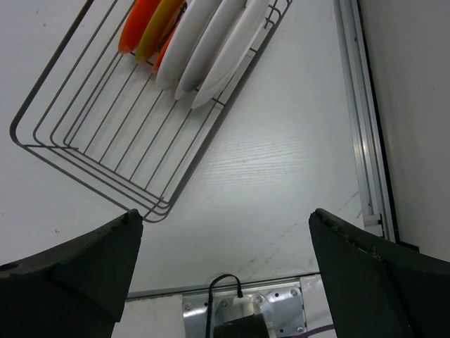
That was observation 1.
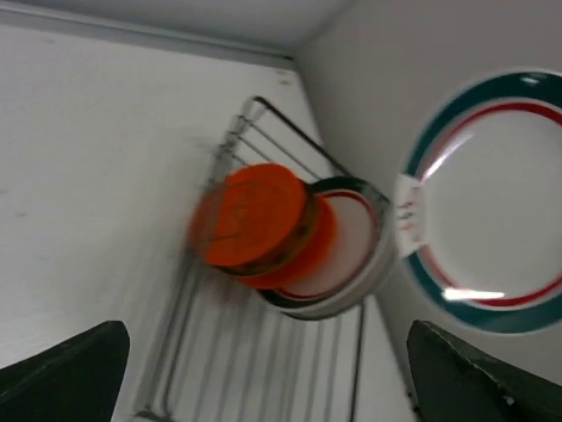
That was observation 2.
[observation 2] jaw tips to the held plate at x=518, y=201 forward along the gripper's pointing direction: 18.6 centimeters
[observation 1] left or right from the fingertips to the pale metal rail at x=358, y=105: Right
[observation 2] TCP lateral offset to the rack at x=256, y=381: Left 2.3 centimeters
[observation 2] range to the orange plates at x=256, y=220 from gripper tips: 39.6 centimeters
